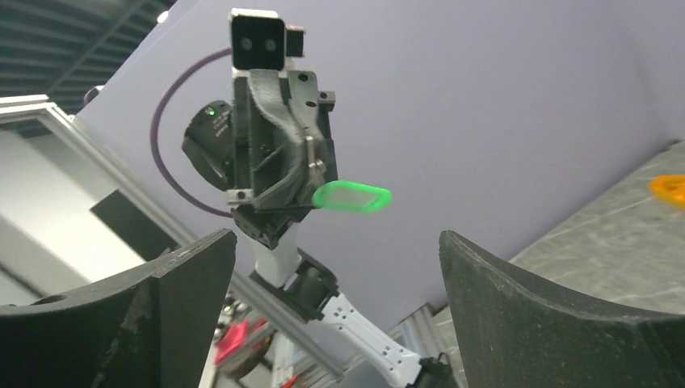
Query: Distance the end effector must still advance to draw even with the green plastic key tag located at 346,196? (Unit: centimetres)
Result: 2.5
